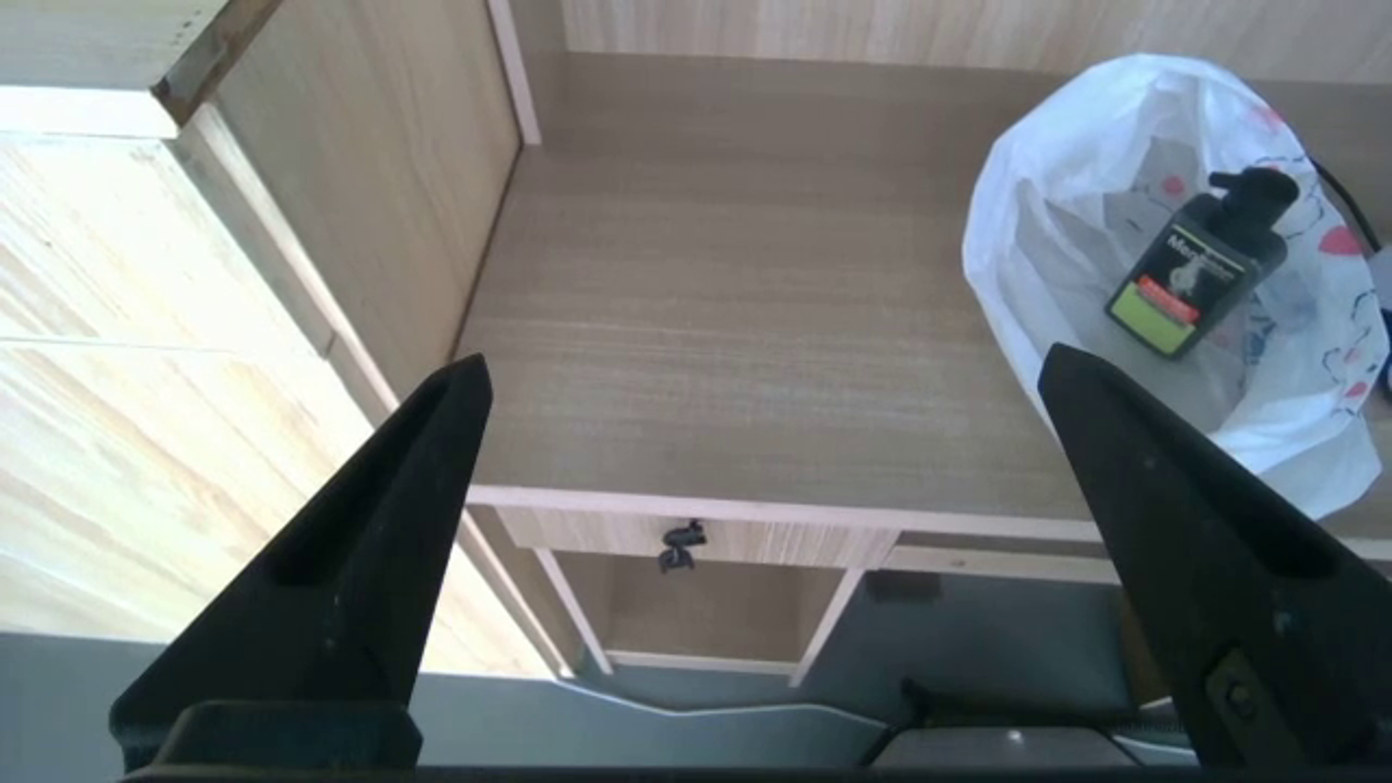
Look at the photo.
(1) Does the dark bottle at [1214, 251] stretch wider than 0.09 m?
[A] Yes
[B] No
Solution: B
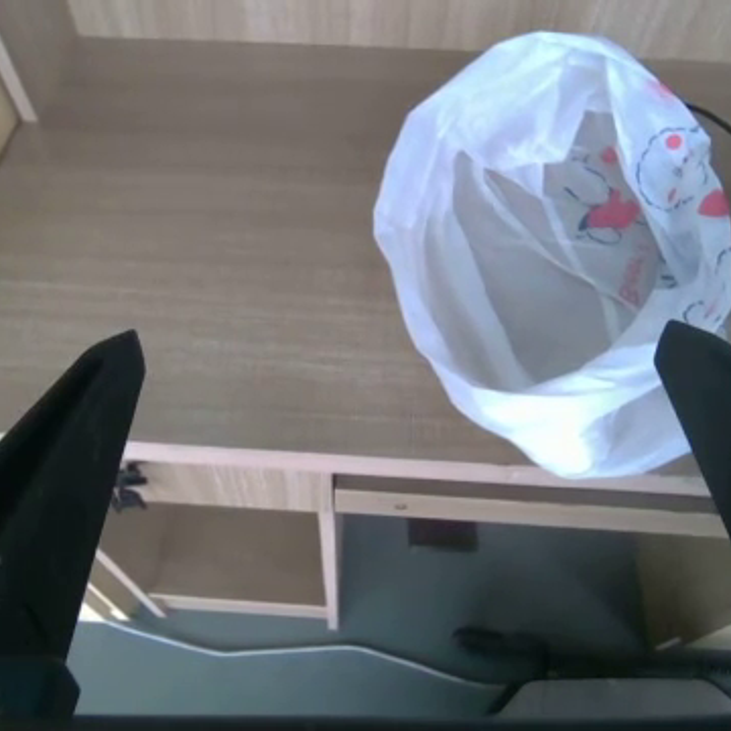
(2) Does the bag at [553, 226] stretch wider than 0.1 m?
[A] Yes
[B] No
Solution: A
